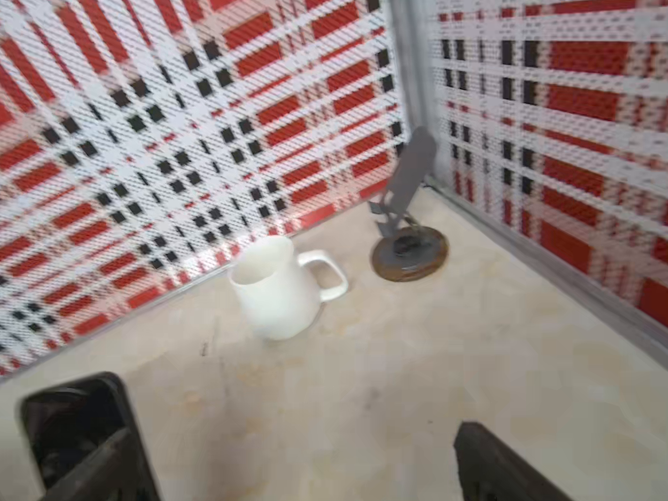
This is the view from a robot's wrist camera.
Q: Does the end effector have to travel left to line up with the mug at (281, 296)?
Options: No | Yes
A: Yes
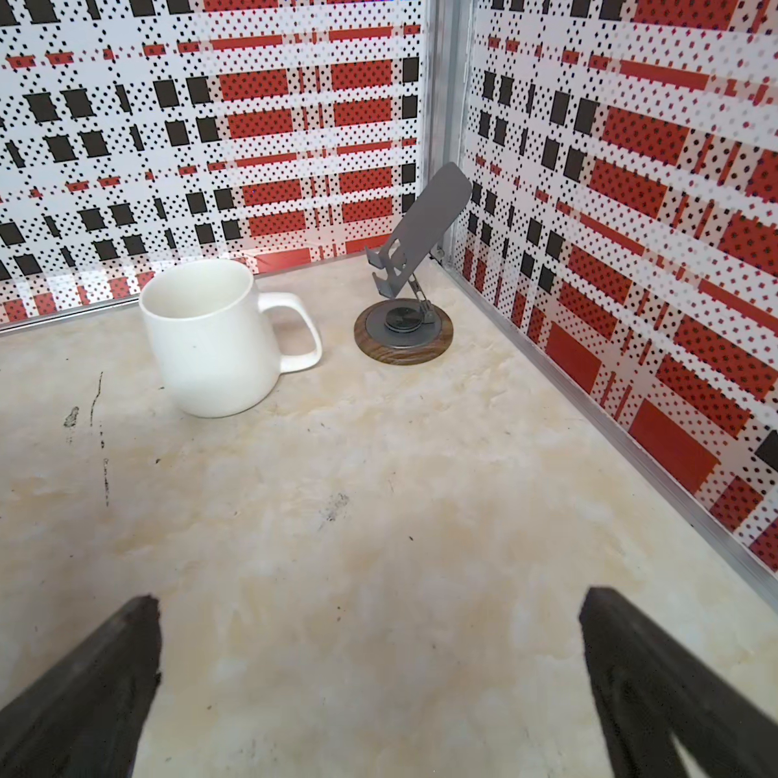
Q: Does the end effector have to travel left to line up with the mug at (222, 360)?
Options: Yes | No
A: Yes
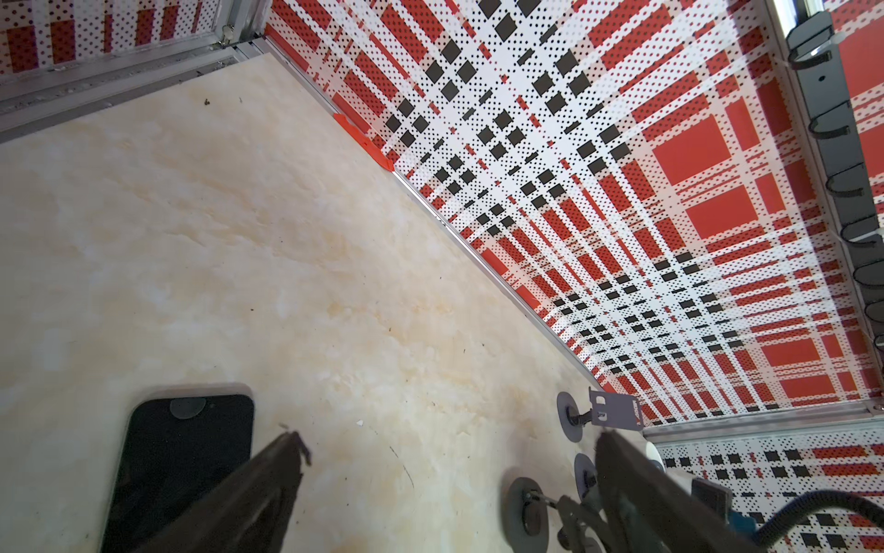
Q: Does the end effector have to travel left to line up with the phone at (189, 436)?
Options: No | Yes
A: Yes
